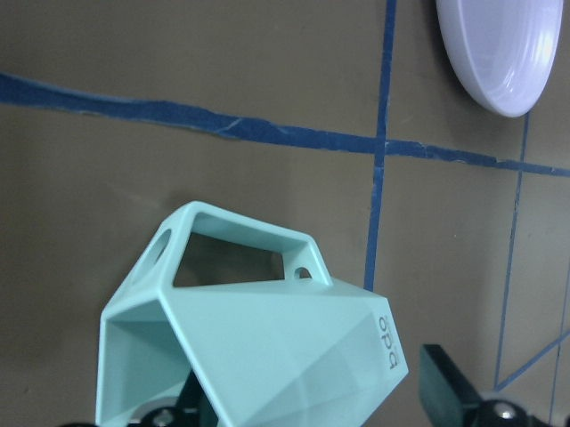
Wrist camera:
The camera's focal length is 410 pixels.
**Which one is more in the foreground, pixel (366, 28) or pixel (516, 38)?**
pixel (366, 28)

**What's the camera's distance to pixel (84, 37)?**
approx. 13.7cm

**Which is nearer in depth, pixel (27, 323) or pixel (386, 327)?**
pixel (27, 323)

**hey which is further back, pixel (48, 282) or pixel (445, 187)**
pixel (445, 187)

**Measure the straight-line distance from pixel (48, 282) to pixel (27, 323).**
approx. 1.4cm

